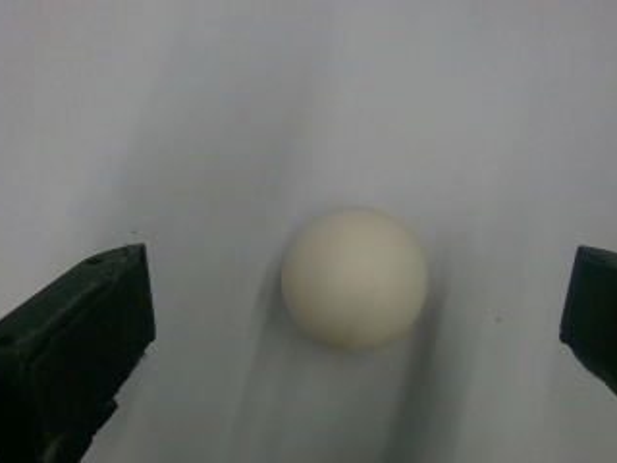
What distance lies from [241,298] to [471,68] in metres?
0.117

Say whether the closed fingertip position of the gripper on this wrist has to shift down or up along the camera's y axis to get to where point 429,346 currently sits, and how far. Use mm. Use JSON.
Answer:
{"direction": "down", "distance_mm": 30}

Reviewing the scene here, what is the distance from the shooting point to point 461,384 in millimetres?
131

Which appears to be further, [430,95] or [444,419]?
[430,95]

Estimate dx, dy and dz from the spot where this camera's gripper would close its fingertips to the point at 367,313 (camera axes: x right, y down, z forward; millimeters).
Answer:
(2, 13, -6)

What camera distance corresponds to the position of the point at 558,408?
126 millimetres

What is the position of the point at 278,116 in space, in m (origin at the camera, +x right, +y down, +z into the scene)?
(-0.011, -0.043, 0.157)

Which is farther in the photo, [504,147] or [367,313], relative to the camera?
[504,147]

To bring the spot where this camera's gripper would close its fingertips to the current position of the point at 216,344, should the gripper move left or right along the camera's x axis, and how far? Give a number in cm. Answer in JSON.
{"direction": "left", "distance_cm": 4.4}

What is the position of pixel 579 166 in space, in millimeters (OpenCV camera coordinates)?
(93, -22, 140)

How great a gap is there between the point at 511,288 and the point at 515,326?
0.49 inches

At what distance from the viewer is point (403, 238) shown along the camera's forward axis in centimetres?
11.1

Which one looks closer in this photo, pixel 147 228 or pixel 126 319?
pixel 126 319

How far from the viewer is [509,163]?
0.469 ft

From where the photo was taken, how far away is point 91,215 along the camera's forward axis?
15.7cm

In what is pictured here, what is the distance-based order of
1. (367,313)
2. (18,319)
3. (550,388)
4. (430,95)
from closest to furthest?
(18,319)
(367,313)
(550,388)
(430,95)

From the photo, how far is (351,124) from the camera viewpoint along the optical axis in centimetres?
15.3

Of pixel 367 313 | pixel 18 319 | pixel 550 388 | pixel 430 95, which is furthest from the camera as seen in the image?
pixel 430 95

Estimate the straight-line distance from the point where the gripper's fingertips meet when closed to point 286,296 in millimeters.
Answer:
22

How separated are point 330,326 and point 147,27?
14.3cm

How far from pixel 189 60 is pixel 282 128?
0.159 feet

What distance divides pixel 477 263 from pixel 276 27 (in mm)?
117

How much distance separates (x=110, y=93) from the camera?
0.548 ft

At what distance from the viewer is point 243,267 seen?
0.147 metres

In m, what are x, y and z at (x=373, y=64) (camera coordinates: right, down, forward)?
(0.024, -0.063, 0.157)

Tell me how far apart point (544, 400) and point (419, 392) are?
0.126ft

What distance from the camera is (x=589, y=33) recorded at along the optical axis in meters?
0.149
